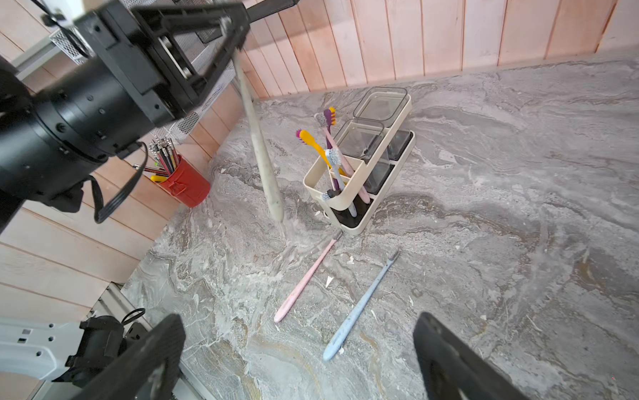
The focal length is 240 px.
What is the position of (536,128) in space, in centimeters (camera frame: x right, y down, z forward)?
(35.3, -11.0, 42.0)

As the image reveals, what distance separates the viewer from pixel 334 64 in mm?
690

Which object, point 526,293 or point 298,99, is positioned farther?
point 298,99

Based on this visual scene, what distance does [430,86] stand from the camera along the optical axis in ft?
1.854

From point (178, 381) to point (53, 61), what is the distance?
702 mm

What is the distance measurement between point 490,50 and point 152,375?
2.287ft

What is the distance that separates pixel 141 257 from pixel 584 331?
3.044 ft

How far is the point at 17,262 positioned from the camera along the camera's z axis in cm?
49.1

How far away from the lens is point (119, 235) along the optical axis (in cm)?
63.9

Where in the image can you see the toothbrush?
(259,143)

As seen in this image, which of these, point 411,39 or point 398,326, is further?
point 411,39

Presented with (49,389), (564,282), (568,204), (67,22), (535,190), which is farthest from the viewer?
(49,389)

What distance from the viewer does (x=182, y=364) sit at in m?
0.439

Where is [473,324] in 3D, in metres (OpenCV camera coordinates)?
(0.189, 0.143, 0.320)

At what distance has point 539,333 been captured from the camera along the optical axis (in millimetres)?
296

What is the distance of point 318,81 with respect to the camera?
2.486ft

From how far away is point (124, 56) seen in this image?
0.462ft

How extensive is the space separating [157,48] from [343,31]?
58.2 cm
